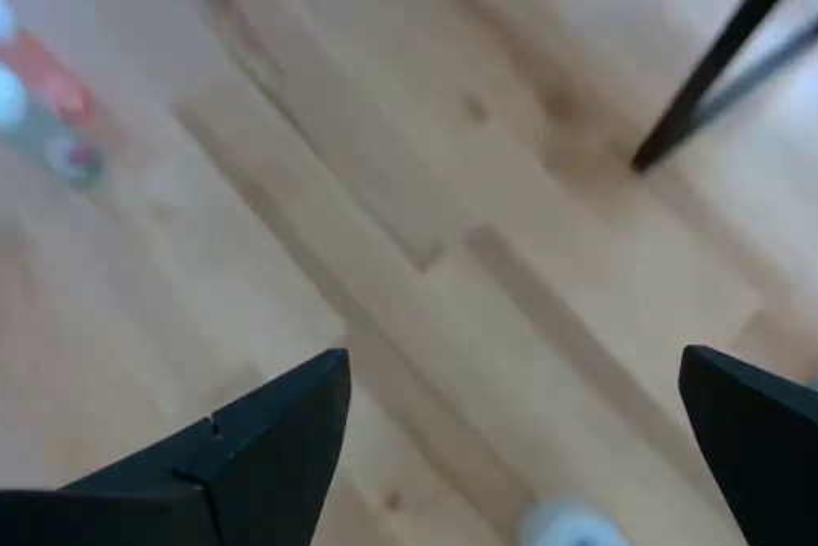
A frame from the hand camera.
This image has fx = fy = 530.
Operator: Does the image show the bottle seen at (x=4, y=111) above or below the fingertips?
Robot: above
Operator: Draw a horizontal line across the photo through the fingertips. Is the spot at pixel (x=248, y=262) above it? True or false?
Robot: true
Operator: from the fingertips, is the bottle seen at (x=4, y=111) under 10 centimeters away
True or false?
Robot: false
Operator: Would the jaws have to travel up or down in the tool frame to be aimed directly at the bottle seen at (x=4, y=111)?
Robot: up
